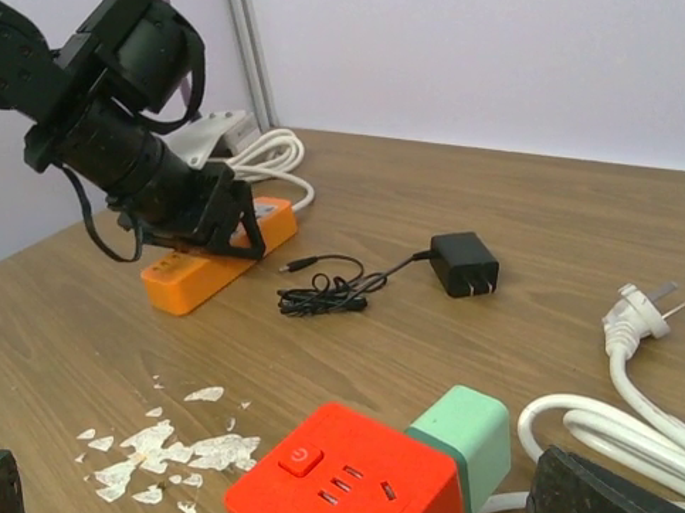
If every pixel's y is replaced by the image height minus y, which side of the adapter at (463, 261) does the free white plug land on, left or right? right
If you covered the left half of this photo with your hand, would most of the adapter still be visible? yes
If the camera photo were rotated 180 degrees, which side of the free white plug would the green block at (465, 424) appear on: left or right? right
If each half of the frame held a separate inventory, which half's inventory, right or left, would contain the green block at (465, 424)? right
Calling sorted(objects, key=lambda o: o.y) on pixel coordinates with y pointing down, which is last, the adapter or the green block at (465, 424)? the green block
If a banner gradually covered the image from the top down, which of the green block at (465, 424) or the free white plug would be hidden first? the free white plug
